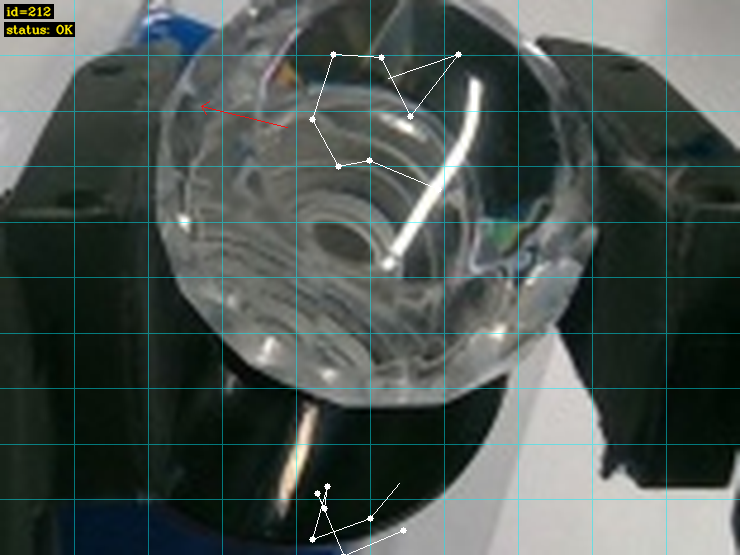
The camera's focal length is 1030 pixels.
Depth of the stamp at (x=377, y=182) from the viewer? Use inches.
~3.9 inches

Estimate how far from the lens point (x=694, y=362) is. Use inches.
~3.4 inches

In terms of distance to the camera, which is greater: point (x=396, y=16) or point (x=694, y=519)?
Point (x=694, y=519)

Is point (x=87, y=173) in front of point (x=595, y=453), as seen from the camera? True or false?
True

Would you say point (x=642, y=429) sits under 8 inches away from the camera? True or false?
True

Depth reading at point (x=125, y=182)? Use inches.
~3.2 inches

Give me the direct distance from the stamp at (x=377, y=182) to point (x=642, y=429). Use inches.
~1.3 inches

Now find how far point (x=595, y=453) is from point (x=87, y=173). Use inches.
~5.9 inches

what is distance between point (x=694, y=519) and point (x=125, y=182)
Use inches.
~6.2 inches

